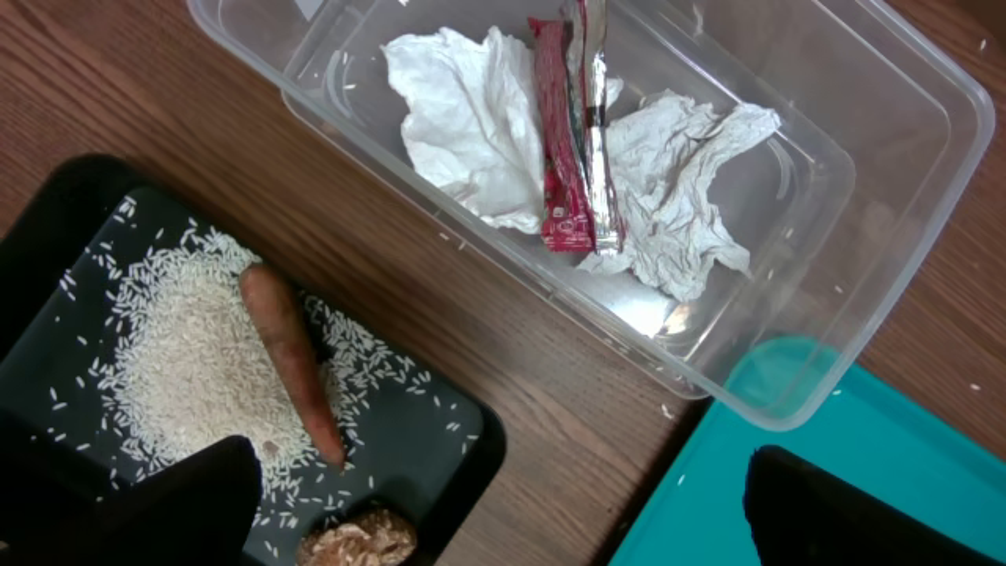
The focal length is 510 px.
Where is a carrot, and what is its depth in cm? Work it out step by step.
Location: (291, 362)
Edge pixels: (253, 265), (344, 458)
Size in the image = √((344 − 253)² + (458 − 265)²) = 213 px
Real size ≈ 12.0 cm
Depth = focal length × real size ÷ size in the image = 510 × 12.0 ÷ 213 = 28.7 cm
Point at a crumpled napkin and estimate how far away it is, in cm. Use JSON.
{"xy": [472, 134], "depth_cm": 29.1}
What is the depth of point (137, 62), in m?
0.29
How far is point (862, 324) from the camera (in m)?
0.22
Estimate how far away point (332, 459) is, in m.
0.29
